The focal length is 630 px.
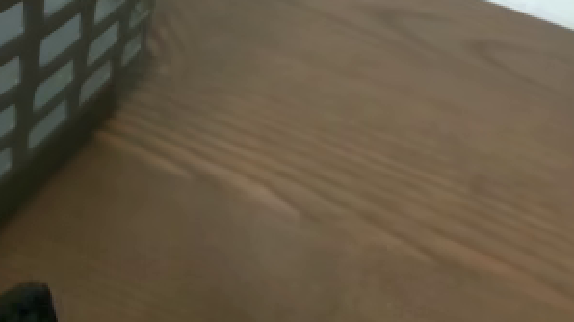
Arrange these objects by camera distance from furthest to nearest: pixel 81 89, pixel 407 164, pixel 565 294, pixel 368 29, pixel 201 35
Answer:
1. pixel 368 29
2. pixel 201 35
3. pixel 407 164
4. pixel 565 294
5. pixel 81 89

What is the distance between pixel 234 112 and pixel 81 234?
124mm

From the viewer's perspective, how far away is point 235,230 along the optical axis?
1.050ft

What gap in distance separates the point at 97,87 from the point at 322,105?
0.505 ft

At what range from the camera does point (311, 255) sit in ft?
1.044

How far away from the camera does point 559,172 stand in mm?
410

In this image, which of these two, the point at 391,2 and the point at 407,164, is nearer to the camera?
the point at 407,164

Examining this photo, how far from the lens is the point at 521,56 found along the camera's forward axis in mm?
519

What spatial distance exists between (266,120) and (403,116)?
0.097m

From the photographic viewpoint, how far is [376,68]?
455 mm

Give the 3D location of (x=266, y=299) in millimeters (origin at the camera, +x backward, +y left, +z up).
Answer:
(-295, 8, -62)

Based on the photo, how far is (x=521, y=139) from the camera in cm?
42.7

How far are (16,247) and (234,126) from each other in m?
0.138

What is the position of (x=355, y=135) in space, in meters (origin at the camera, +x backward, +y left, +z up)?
(-0.393, -0.044, 0.016)

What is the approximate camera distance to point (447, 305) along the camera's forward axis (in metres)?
0.312

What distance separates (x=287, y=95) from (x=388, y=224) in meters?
0.115

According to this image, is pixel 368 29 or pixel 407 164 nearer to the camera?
pixel 407 164

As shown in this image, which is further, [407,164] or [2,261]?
[407,164]

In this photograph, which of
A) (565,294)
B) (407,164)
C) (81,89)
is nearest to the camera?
(81,89)

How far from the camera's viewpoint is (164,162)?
0.344 m

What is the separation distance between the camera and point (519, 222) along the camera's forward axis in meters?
0.365

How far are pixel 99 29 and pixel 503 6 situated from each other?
0.437m

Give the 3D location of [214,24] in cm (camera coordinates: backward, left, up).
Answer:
(-45.4, 5.2, 10.0)
